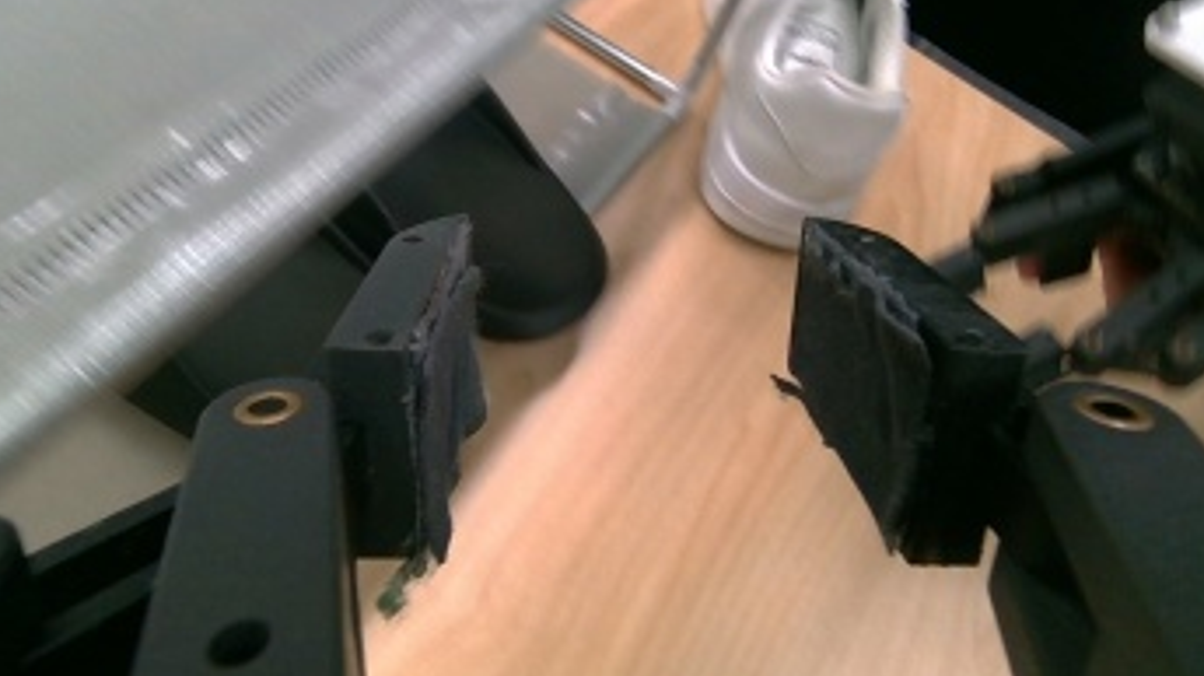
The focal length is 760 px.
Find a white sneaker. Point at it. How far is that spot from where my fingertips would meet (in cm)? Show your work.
Where the fingertips would meet: pixel (628, 279), depth ≈ 11.2 cm
White sneaker: pixel (810, 113), depth ≈ 34.4 cm
Ahead = object depth - fingertip depth = 34.4 - 11.2 = 23.2 cm
Right of the fingertips ≈ 10.3 cm
Down from the fingertips ≈ -7.1 cm
Distance = √(ahead² + right² + down²) = √(23.2² + 10.3² + (-7.1)²) = 26.4 cm
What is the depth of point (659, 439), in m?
0.338
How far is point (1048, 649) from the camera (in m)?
0.062
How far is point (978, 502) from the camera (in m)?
0.076
